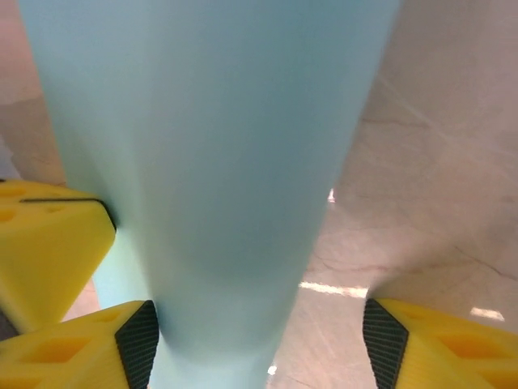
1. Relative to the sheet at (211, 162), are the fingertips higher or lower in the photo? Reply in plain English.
In the photo, the fingertips appear lower than the sheet at (211, 162).
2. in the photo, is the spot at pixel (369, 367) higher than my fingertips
No.
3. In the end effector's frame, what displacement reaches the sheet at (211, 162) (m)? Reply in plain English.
That's 0.013 m to the left, 0.044 m up and 0.009 m forward.
